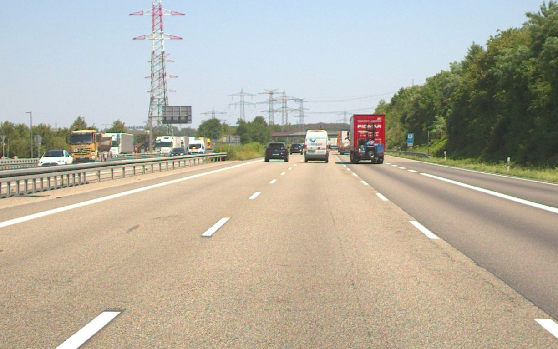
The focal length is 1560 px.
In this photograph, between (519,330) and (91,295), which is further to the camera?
(91,295)

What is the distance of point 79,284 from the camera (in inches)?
667

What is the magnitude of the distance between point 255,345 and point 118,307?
9.83ft

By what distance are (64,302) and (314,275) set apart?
13.2ft

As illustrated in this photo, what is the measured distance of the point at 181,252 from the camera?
21674 millimetres

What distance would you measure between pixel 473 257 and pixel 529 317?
755 cm

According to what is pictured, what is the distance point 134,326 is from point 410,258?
8648 millimetres

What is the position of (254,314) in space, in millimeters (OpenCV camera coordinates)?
(-225, 1255, 14149)

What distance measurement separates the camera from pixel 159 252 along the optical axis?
850 inches

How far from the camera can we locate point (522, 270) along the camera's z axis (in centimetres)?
1935

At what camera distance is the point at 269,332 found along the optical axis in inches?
500

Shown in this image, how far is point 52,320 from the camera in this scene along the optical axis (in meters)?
13.4

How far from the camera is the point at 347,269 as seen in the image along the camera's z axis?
62.9ft

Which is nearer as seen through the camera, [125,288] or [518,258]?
[125,288]

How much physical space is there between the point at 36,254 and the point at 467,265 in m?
5.82

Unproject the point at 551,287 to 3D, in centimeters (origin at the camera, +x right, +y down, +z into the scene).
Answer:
(297, 123, 1692)

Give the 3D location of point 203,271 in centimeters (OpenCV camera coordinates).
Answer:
(-89, 115, 1858)

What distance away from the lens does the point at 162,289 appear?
16.5 metres

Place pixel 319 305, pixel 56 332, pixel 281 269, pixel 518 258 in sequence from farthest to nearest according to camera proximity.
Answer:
1. pixel 518 258
2. pixel 281 269
3. pixel 319 305
4. pixel 56 332

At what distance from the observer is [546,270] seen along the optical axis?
19.5m

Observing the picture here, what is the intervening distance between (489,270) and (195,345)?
8060 millimetres

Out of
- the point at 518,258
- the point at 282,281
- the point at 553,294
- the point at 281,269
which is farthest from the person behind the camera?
the point at 518,258

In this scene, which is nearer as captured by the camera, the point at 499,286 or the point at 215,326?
the point at 215,326
